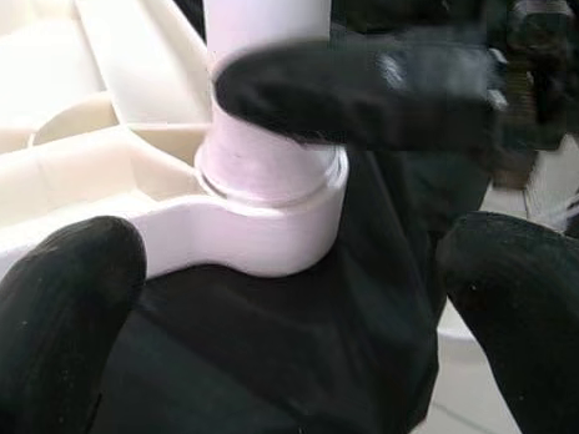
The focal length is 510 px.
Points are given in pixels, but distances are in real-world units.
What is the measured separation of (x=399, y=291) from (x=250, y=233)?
0.200ft

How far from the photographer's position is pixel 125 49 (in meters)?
0.290

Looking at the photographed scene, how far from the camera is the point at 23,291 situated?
6.4 centimetres

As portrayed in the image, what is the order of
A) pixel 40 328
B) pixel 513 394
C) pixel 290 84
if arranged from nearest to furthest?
pixel 40 328, pixel 513 394, pixel 290 84

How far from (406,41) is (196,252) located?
10.4cm

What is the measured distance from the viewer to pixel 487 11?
13.5cm

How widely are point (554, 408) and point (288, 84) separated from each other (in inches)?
3.52

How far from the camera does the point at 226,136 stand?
0.161 meters

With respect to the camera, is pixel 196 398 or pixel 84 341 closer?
pixel 84 341

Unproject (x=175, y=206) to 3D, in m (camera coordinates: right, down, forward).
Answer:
(-0.038, -0.003, 0.168)

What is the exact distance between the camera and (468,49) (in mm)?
117

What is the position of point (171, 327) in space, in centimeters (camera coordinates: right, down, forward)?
(-3.9, 3.7, 16.8)

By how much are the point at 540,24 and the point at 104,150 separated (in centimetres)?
14.6

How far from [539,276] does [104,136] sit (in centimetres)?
15.8

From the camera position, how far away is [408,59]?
0.386 ft

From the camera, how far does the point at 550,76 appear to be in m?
0.132

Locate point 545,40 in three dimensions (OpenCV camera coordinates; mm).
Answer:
(63, -43, 128)

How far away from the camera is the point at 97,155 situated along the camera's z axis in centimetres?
18.7

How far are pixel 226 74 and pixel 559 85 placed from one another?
0.278 ft

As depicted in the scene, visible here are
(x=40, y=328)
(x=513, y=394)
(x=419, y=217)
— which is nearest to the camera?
(x=40, y=328)

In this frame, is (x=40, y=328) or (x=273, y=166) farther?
(x=273, y=166)

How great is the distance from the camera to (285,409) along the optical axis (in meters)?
0.150
